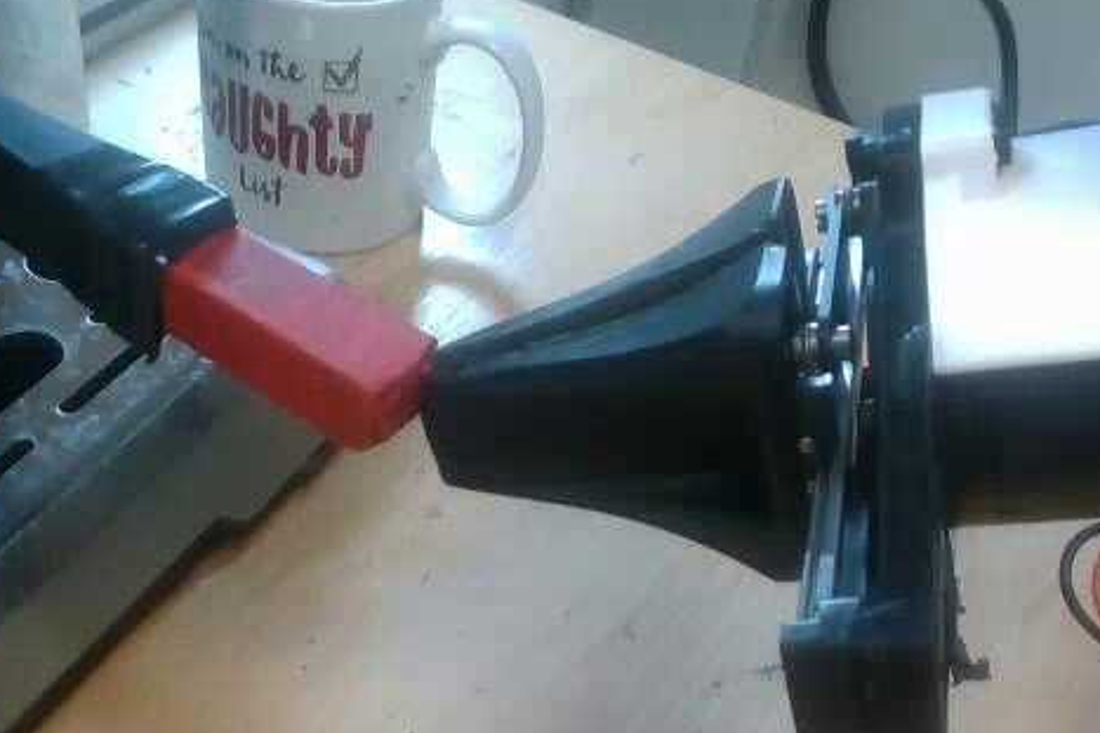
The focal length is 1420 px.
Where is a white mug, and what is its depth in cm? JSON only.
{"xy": [326, 41], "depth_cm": 45.5}
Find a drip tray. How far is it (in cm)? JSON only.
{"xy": [17, 470], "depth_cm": 34.4}
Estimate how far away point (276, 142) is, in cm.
48.4
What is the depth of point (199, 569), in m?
0.404
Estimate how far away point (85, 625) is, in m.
0.348
